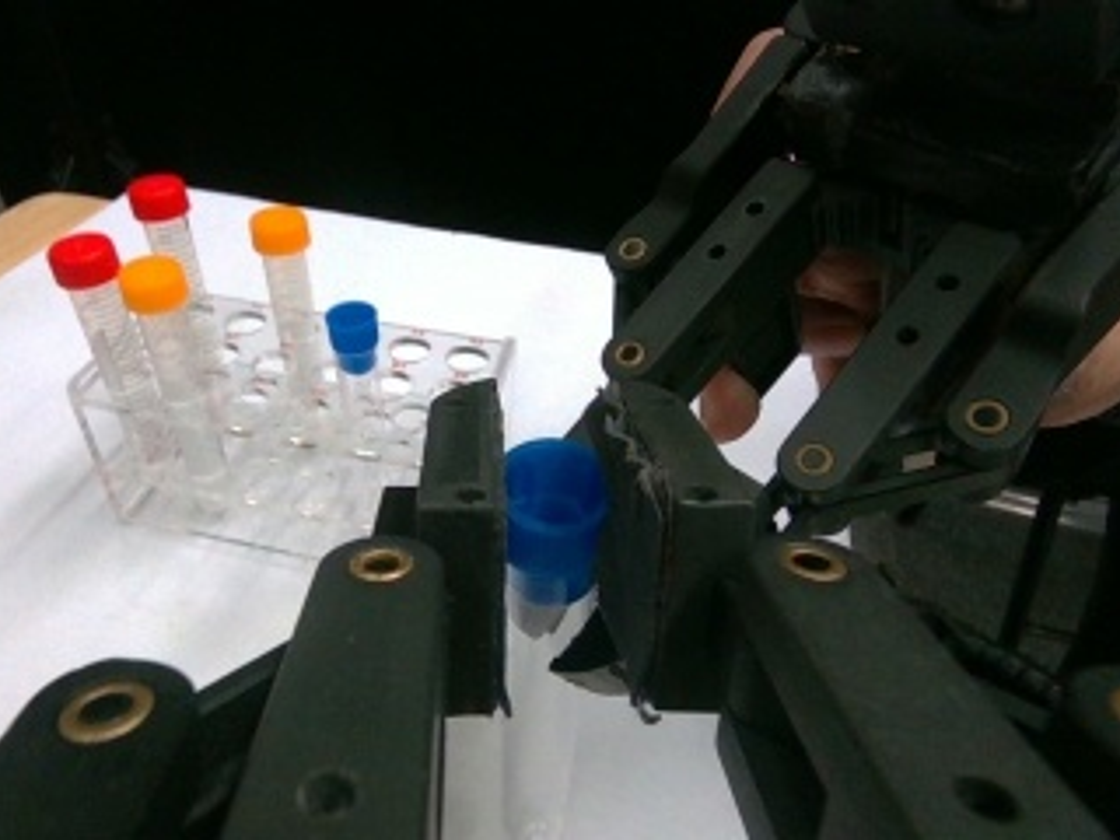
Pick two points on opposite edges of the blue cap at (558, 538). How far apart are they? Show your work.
True span ≈ 2.1 cm
Endpoints: (554, 438), (561, 602)
Span in pixels = sqrt((561 - 554)^2 + (602 - 438)^2) = 164 px
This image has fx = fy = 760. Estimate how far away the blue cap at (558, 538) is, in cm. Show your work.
Depth = focal length * true span / span in pixels = 760 * 2.1 / 164 = 9.7 cm
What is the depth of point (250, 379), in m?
0.293
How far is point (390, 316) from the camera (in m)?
0.444
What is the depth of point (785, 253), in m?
0.141
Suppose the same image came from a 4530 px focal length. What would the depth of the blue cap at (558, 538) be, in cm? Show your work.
Depth = focal length * true span / span in pixels = 4530 * 2.1 / 164 = 58.0 cm
